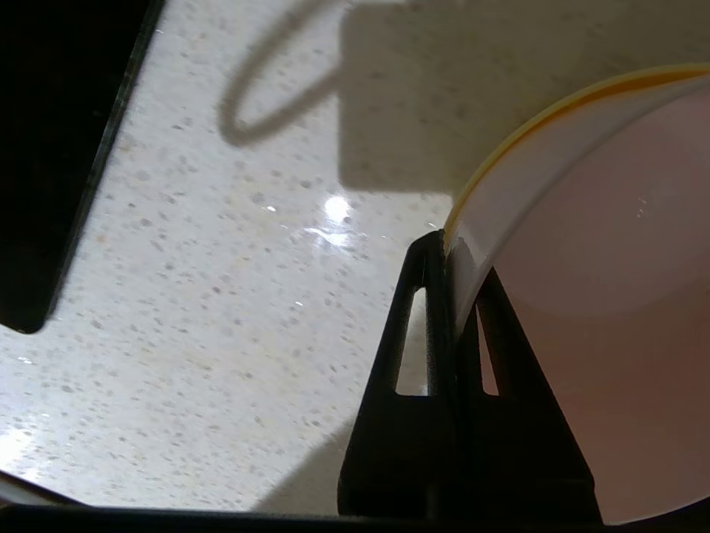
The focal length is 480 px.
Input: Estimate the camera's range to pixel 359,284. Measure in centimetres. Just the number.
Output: 19.1
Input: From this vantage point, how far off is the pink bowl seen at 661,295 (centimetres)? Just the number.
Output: 15.9
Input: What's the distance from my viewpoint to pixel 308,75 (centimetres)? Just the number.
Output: 16.0
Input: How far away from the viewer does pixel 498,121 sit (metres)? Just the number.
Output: 0.159
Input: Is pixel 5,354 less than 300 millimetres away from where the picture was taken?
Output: Yes
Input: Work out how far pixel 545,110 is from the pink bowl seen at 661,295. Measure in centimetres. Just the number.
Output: 7.7
